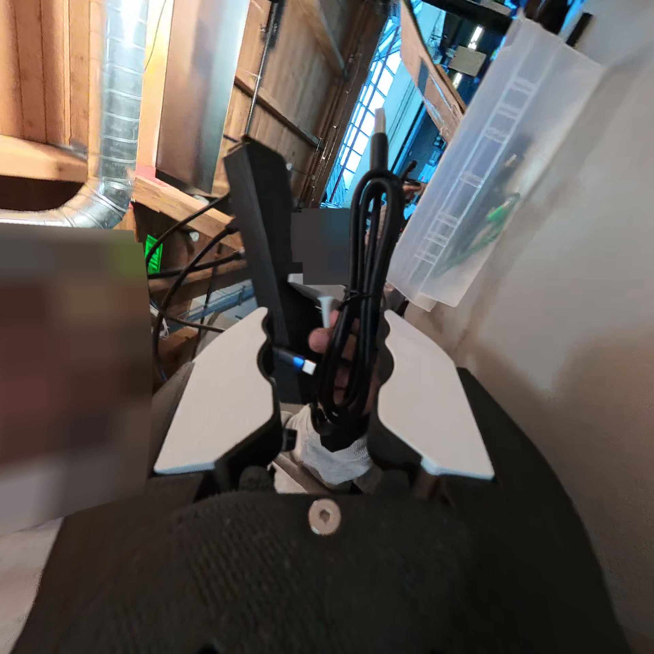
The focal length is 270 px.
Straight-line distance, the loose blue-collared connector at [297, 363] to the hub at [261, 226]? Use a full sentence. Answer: The straight-line distance between the loose blue-collared connector at [297, 363] and the hub at [261, 226] is 88 millimeters.
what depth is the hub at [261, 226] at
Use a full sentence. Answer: The distance from the camera to the hub at [261, 226] is 170 millimeters.
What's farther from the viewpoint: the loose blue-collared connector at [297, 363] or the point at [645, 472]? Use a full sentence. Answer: Between the point at [645, 472] and the loose blue-collared connector at [297, 363], the one that lies farther from the camera is the loose blue-collared connector at [297, 363].
